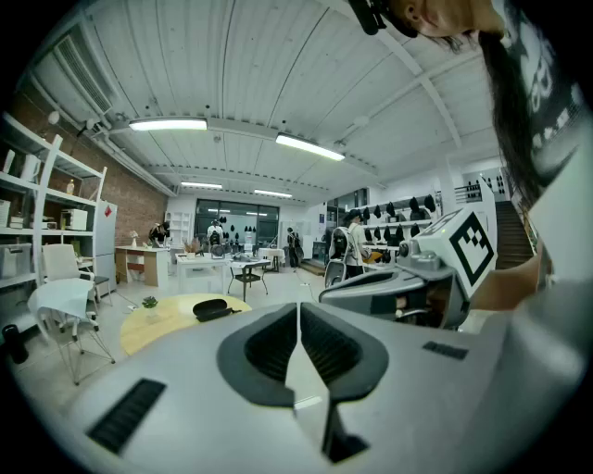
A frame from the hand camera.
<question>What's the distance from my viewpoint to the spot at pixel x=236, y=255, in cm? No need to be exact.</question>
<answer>Close to 234cm.</answer>
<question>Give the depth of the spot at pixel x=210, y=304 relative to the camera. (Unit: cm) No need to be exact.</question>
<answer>Depth: 57cm.</answer>
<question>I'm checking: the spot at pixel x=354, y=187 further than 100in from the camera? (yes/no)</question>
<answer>yes</answer>
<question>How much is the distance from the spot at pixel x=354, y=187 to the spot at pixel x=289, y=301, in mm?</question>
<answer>It comes to 3850mm.</answer>
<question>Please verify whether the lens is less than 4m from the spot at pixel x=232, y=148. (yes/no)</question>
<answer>yes</answer>
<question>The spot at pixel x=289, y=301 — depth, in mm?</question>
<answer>That's 2329mm.</answer>
